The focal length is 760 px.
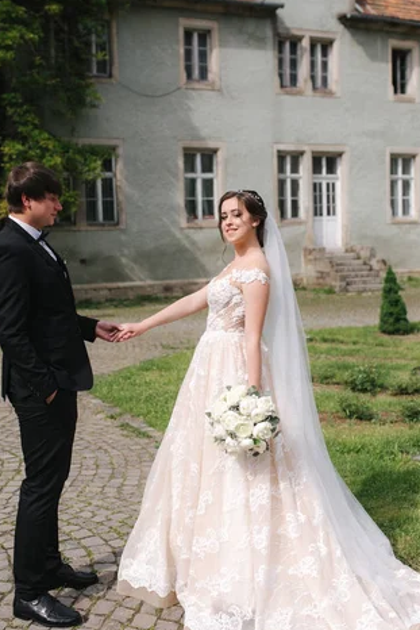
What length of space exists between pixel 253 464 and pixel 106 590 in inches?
41.9

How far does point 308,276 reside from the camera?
70.4 ft

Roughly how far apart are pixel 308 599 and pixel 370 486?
1985 mm

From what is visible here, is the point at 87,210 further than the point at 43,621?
Yes

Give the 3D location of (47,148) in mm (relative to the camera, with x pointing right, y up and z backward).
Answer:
(-3567, 3671, -16662)

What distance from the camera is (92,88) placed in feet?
58.4

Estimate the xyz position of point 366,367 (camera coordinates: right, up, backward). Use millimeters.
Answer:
(1809, -600, -8802)

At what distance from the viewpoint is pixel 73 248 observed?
18.7m

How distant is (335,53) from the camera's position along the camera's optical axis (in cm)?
2167

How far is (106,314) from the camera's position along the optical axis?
643 inches

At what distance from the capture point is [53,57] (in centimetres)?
1775

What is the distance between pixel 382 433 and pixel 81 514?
9.32 feet

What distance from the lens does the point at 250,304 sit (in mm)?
3733

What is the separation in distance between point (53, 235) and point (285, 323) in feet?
49.7

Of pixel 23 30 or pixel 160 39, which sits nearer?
pixel 23 30

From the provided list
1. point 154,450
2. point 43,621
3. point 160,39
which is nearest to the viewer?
point 43,621

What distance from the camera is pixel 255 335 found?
3.70 meters

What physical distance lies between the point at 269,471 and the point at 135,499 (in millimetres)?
1885

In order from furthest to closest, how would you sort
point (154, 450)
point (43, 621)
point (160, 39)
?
1. point (160, 39)
2. point (154, 450)
3. point (43, 621)

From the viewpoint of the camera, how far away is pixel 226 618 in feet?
11.4

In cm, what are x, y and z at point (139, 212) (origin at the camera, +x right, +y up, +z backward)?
(-179, 261, -1938)

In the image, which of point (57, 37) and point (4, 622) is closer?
point (4, 622)

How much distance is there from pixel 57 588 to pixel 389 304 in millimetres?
9370
